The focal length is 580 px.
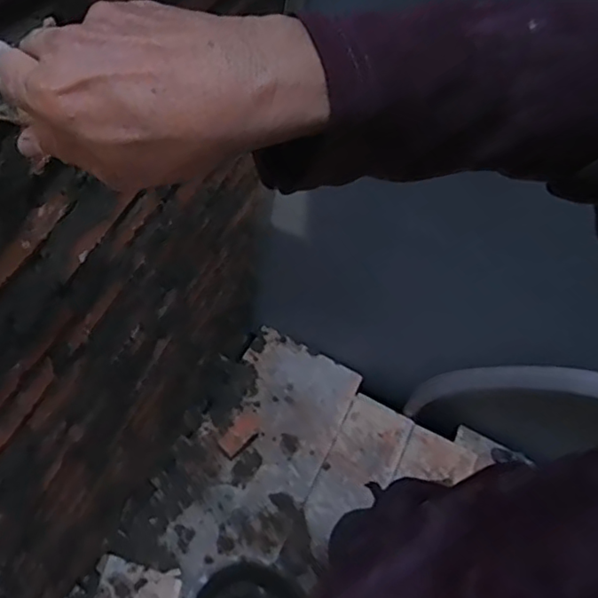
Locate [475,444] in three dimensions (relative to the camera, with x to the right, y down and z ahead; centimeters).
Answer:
(41.0, 33.7, 158.7)

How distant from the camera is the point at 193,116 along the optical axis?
215mm

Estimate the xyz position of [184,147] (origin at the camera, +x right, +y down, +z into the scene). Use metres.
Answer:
(-0.046, -0.061, 0.223)

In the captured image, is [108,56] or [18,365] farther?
[18,365]

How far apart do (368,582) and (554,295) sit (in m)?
0.883

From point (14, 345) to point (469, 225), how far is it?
34.68 inches

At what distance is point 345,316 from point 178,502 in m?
0.598

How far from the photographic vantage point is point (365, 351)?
5.231ft

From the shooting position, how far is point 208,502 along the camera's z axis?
1.388 metres

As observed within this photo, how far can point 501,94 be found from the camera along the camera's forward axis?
0.905 ft

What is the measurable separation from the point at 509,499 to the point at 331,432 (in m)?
1.217

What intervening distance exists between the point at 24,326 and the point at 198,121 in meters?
0.408

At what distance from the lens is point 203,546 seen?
1.343m

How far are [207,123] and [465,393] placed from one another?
4.577 ft

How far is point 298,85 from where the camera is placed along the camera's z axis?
21.9cm

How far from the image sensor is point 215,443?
145.7 centimetres

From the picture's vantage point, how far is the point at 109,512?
1.259 meters

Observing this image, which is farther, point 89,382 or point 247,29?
point 89,382

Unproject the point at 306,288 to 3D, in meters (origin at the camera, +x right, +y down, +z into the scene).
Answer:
(0.012, -0.033, 1.543)

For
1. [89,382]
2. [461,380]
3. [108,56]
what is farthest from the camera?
[461,380]

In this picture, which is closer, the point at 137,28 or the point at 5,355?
the point at 137,28

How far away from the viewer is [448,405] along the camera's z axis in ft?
5.191

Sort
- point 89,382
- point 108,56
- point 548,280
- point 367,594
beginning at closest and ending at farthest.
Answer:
point 108,56
point 367,594
point 89,382
point 548,280
